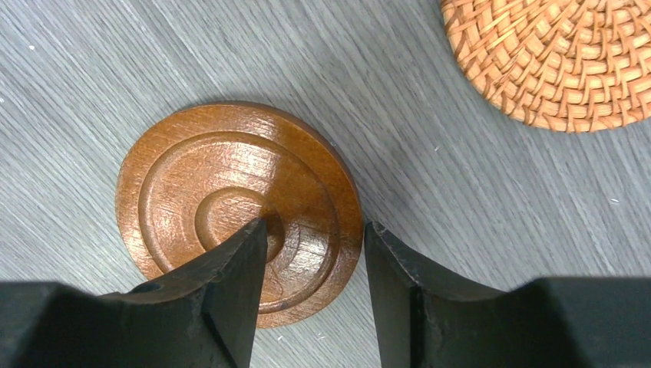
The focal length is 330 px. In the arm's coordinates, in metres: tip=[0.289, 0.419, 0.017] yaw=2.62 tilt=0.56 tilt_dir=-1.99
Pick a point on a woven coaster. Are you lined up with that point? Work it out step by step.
Woven coaster: pixel (552, 55)
Going straight down, the gripper lands at: (314, 228)
Offset right in the picture ≈ 0.085 m
Offset up in the picture ≈ 0.072 m
Picture right, in the arm's axes = (cos(yaw), sin(yaw)) = (cos(2.62), sin(2.62)) = (-0.867, 0.498)
Picture up, in the arm's axes = (-sin(yaw), cos(yaw)) = (-0.498, -0.867)
Move = offset right · picture right + offset up · picture up = 0.085 · (-0.867, 0.498) + 0.072 · (-0.498, -0.867) = (-0.110, -0.020) m
Target = tip + move = (0.289, 0.419) + (-0.110, -0.020) = (0.179, 0.399) m
Distance to move = √((-0.110)² + (-0.020)²) = 0.112 m
Lined up (within 0.02 m)? 0.112 ≥ 0.02, so no
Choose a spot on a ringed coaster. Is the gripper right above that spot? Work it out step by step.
Ringed coaster: pixel (231, 164)
Going straight down, the gripper lands at: (314, 228)
Offset right in the picture ≈ -0.033 m
Offset up in the picture ≈ 0.031 m
Picture right, in the arm's axes = (cos(yaw), sin(yaw)) = (cos(2.62), sin(2.62)) = (-0.867, 0.498)
Picture up, in the arm's axes = (-sin(yaw), cos(yaw)) = (-0.498, -0.867)
Move = offset right · picture right + offset up · picture up = -0.033 · (-0.867, 0.498) + 0.031 · (-0.498, -0.867) = (0.013, -0.043) m
Target = tip + move = (0.289, 0.419) + (0.013, -0.043) = (0.302, 0.376) m
Distance to move = √(0.013² + (-0.043)²) = 0.045 m
Lined up (within 0.02 m)? 0.045 ≥ 0.02, so no
